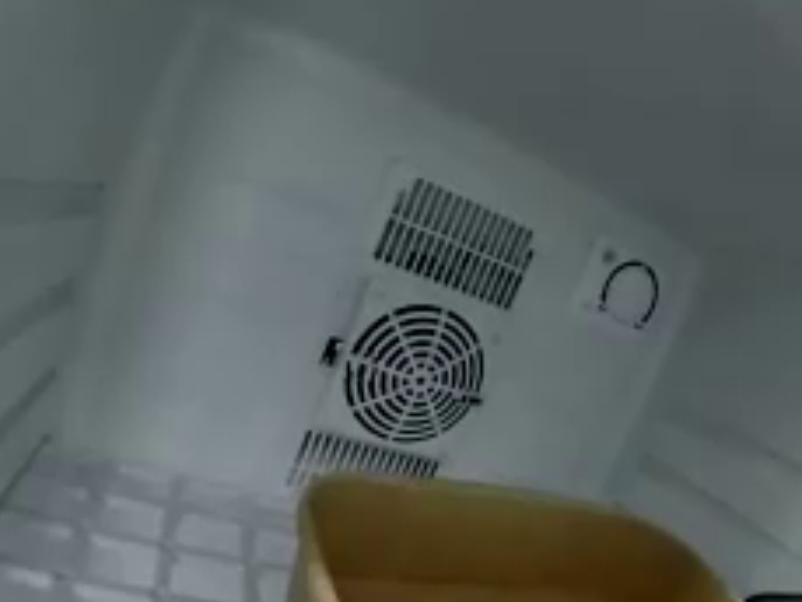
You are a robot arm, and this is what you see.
How far should the jaws open to grab the round fan grille near (415, 362) (cm)? Digits only.
Answer: 7.7
Which is the more distant of the tan container near (593, 572) and the round fan grille near (415, 362)?
Answer: round fan grille
